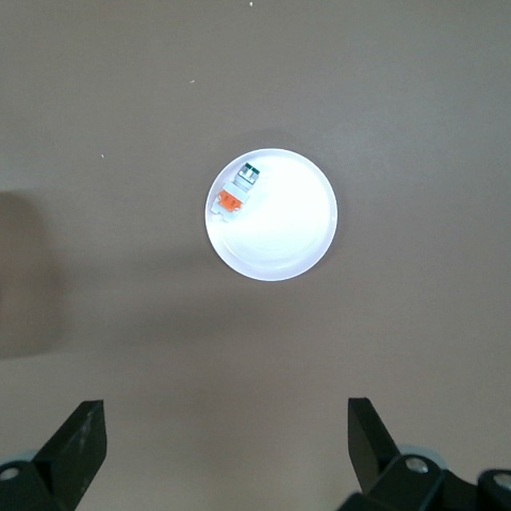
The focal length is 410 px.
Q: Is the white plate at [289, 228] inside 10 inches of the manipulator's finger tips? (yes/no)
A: no
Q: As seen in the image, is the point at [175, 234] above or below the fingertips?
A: above
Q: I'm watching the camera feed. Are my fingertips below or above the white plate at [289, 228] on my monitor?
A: below
